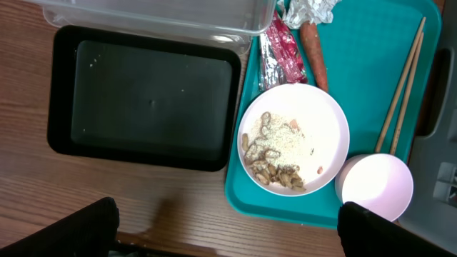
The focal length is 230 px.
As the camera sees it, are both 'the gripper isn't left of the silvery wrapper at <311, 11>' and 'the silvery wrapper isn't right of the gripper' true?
No.

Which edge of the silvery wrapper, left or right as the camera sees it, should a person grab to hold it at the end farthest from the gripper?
Right.

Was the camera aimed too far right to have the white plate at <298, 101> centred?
No.

